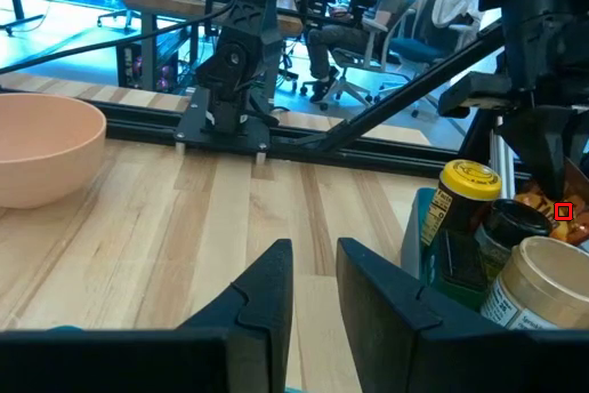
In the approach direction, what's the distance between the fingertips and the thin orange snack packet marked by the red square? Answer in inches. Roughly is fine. 7 inches
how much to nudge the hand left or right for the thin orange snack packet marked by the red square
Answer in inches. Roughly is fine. Right: 9 inches
